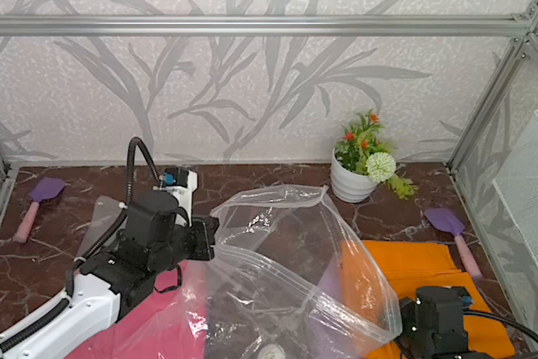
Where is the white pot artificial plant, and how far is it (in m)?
(361, 161), 1.041 m
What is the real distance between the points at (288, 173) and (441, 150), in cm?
41.2
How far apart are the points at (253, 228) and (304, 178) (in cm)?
32.3
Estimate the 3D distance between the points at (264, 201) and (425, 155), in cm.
63.5
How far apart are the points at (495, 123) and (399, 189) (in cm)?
30.2
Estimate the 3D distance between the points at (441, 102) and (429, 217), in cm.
27.8
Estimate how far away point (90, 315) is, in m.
0.548
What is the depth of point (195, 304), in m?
0.893
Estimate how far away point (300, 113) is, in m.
1.169
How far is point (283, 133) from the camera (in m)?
1.209
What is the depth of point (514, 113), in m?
1.058
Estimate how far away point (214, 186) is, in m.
1.194
